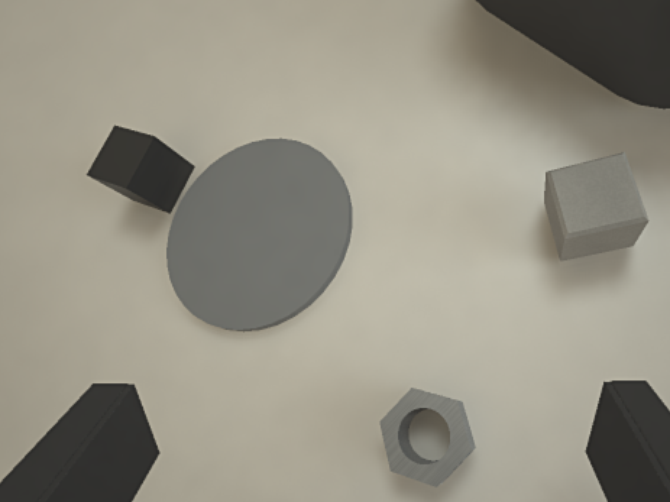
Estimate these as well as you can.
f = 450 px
[request] Is the nut seen at column 401, row 443 left or right of the gripper, and by how much, in inches?
[reply] Right: 0.3 inches.
[request] how far left-right is the cube seen at column 594, row 207 relative to the hand
Measure in inches.
[reply] Right: 2.5 inches.
[request] What move in the plane perpendicular to the gripper's axis makes the tool tip face the cube seen at column 141, row 168 head-on, in inches?
[reply] Left: 4.0 inches; up: 0.9 inches.
[request] Suppose you drive the end effector forward by 2 inches. Would you still come up short of the coaster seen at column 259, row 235? Answer yes or no.
[reply] Yes.
